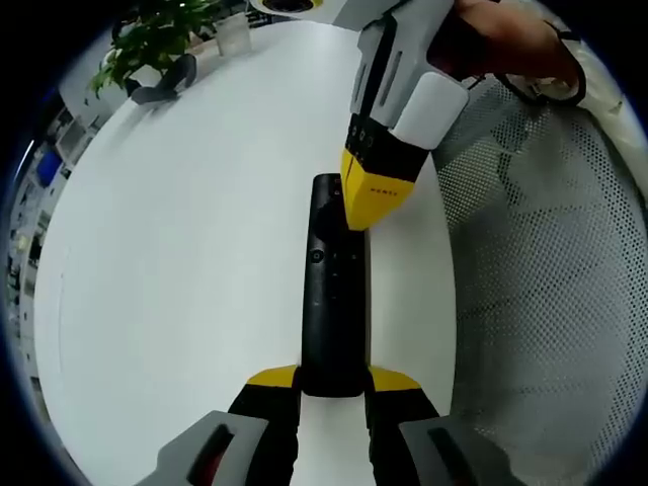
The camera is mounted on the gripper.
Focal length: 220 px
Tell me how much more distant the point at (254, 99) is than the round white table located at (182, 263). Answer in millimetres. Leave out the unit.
72
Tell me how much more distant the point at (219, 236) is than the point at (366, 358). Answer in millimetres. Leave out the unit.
33
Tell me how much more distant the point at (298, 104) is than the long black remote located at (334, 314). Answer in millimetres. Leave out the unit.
82
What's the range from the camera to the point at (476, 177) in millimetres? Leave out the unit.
162
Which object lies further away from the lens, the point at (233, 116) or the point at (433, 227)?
point at (233, 116)
